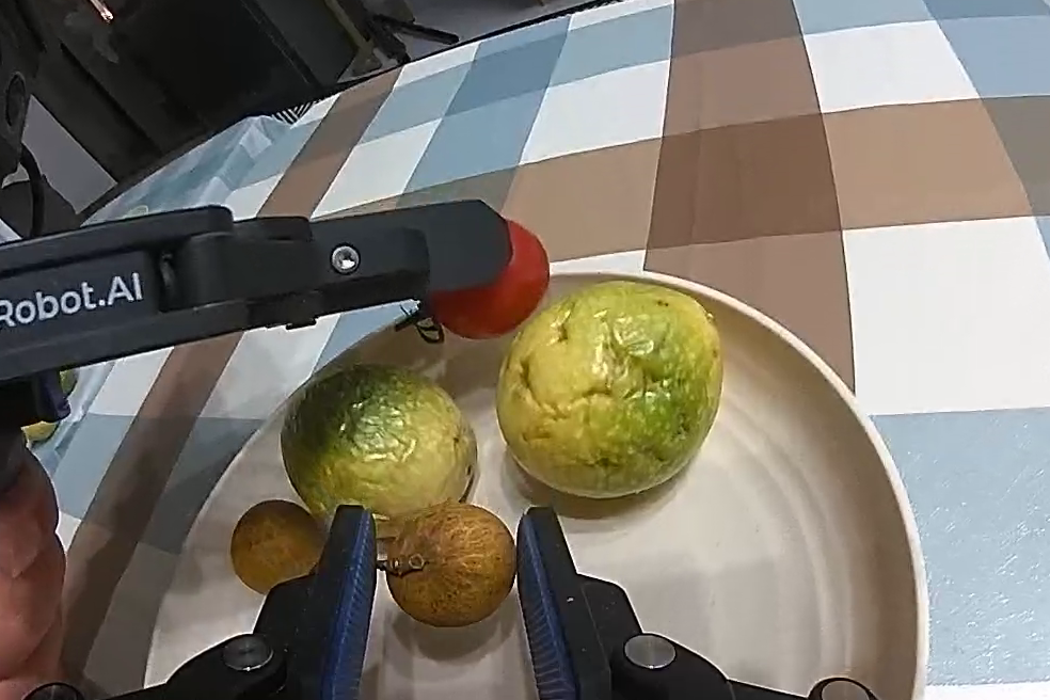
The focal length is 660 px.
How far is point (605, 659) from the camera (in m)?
0.08
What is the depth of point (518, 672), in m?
0.14
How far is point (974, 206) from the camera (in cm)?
14.3
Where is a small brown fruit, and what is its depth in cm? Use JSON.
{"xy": [451, 563], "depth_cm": 11.9}
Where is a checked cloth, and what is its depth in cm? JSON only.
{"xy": [948, 145], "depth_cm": 15.9}
